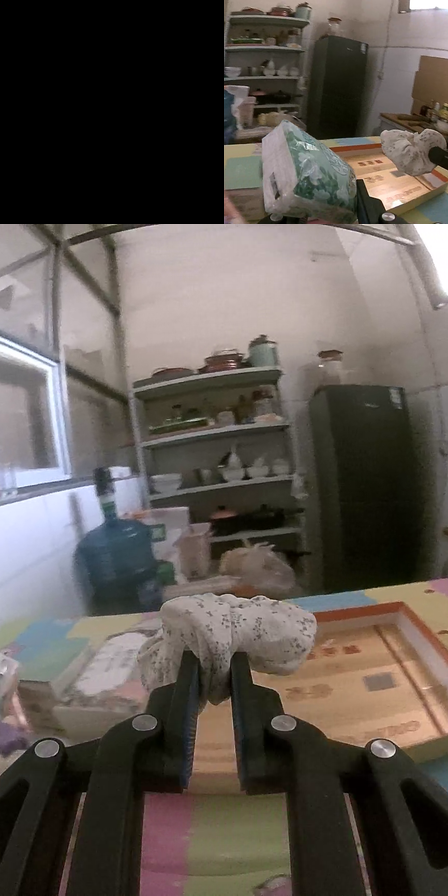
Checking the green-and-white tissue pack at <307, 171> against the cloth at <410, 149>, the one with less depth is the green-and-white tissue pack.
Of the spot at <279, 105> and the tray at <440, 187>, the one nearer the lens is the tray at <440, 187>.
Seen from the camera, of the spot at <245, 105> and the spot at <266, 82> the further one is the spot at <266, 82>.
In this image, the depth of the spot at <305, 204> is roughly 0.06 meters.
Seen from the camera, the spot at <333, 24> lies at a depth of 2.10 meters.
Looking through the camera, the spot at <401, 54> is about 1.83 meters away.
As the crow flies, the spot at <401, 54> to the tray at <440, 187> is 1.84 meters.
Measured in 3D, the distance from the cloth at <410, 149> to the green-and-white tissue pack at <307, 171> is 0.14 meters.
